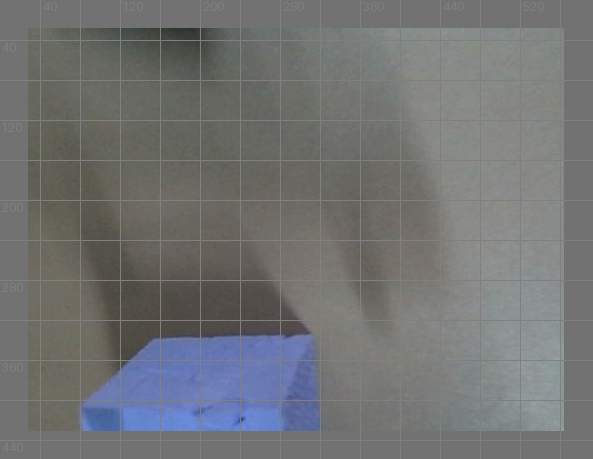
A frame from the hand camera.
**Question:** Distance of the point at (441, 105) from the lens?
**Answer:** 19 centimetres

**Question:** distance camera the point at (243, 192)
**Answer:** 21 centimetres

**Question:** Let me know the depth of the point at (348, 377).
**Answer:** 21 centimetres

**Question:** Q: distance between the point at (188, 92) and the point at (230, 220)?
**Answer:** 5 centimetres

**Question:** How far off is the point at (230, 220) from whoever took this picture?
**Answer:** 21 centimetres

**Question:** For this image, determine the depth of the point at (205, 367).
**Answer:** 19 centimetres

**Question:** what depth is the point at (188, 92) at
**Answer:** 20 centimetres

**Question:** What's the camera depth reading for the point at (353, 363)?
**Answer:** 21 centimetres

